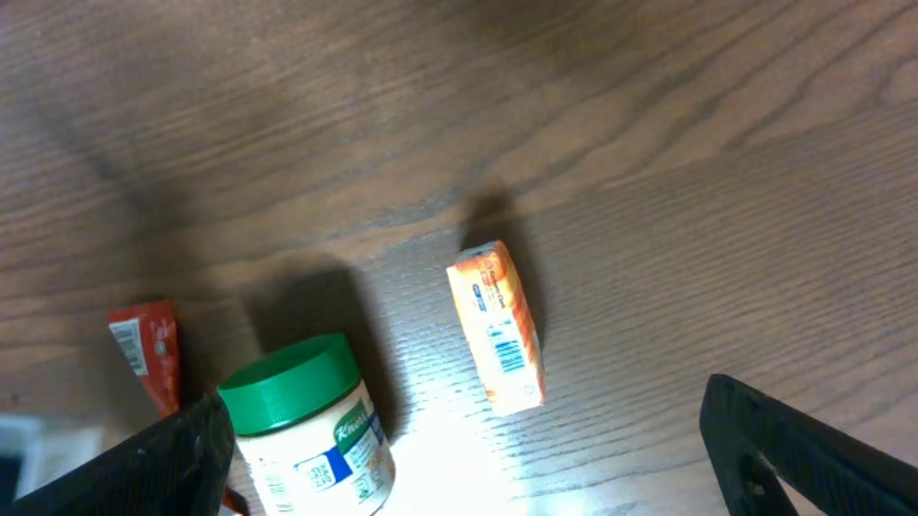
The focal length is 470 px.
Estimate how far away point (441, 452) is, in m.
0.273
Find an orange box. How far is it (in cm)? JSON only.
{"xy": [492, 307], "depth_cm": 20.6}
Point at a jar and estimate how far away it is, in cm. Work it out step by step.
Location: (310, 437)
Edges: (247, 463), (374, 412)
Size in pixels = √((374 - 247)² + (463 - 412)²) = 137 px
True size ≈ 6.1 cm
Distance = focal length · true size / size in pixels = 470 · 6.1 / 137 = 20.9 cm
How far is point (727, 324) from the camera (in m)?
0.253
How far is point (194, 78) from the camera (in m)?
0.255
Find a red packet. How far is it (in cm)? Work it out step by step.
Location: (141, 324)
Edges: (138, 306), (159, 410)
Size in pixels = √((159 - 138)² + (410 - 306)²) = 106 px
True size ≈ 6.1 cm
Distance = focal length · true size / size in pixels = 470 · 6.1 / 106 = 27.0 cm
